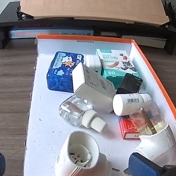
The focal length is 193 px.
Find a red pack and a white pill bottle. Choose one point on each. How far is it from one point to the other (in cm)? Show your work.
Red pack: pixel (130, 128), depth ≈ 26.7 cm
White pill bottle: pixel (130, 102), depth ≈ 26.2 cm
Difference across the image ≈ 3.7 cm
Depth difference = 26.7 − 26.2 = 0.5 cm
Total distance = √(difference across the image² + depth difference²) = √(3.7² + 0.5²) = 3.7 cm
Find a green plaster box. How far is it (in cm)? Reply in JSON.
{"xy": [116, 61], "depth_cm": 36.3}
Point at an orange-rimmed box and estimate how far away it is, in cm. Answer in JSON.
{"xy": [163, 93], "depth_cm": 28.9}
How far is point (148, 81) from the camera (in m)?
0.34
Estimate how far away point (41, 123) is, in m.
0.29
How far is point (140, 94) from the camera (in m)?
0.27
